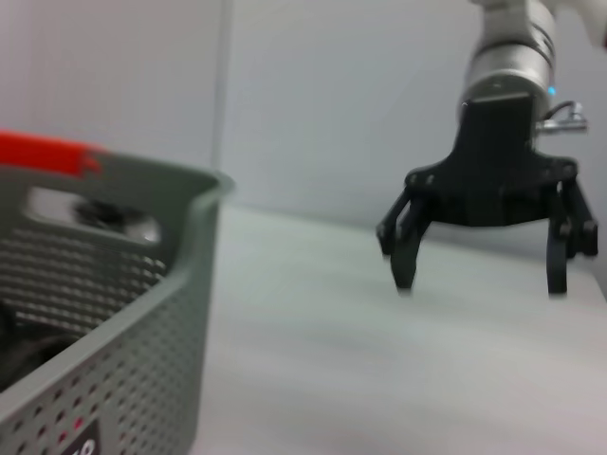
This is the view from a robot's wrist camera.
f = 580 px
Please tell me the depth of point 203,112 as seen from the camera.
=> 850 millimetres
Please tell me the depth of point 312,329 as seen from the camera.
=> 571 millimetres
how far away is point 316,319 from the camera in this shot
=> 591 millimetres
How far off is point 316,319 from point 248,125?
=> 400 millimetres
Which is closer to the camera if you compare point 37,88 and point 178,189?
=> point 178,189
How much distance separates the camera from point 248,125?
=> 887 millimetres
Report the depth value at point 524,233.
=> 839 millimetres
